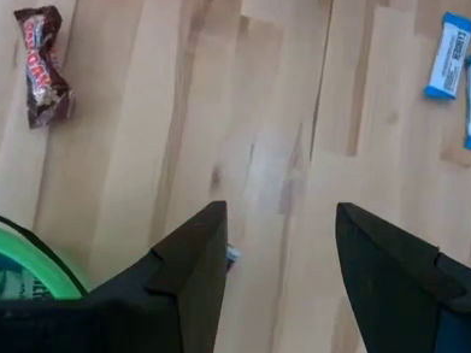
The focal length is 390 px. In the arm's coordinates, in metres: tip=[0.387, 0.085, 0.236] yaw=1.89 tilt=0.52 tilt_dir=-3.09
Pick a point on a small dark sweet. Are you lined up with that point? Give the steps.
Small dark sweet: at (49, 93)
Where the gripper would land: (220, 211)
Offset right in the image ≈ -0.138 m
Offset up in the image ≈ 0.092 m
Image right, in the arm's axes = (cos(yaw), sin(yaw)) = (cos(1.89), sin(1.89)) = (-0.314, 0.949)
Image up, in the arm's axes = (-sin(yaw), cos(yaw)) = (-0.949, -0.314)
Move = offset right × image right + offset up × image up = -0.138 × (-0.314, 0.949) + 0.092 × (-0.949, -0.314) = (-0.044, -0.160) m
Target = tip + move = (0.387, 0.085) + (-0.044, -0.160) = (0.343, -0.075) m
Length of the move = √((-0.044)² + (-0.160)²) = 0.166 m
Lined up (within 0.02 m)? 0.166 ≥ 0.02, so no
